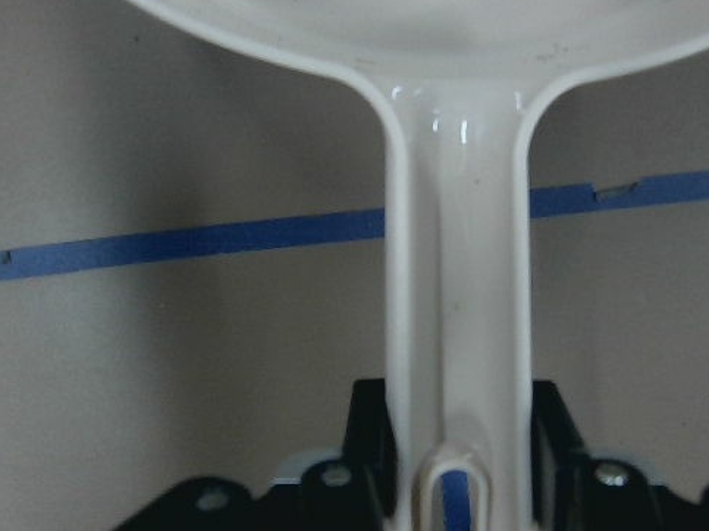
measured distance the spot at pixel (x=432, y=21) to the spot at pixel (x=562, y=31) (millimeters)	41
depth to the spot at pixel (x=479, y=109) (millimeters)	153
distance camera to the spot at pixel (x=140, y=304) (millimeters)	233
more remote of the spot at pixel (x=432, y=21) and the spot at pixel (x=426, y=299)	spot at pixel (x=432, y=21)
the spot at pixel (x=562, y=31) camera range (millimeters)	204
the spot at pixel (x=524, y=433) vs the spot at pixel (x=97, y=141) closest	spot at pixel (x=524, y=433)
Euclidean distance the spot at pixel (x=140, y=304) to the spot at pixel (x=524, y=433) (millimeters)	144
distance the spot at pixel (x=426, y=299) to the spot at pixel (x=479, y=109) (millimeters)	45
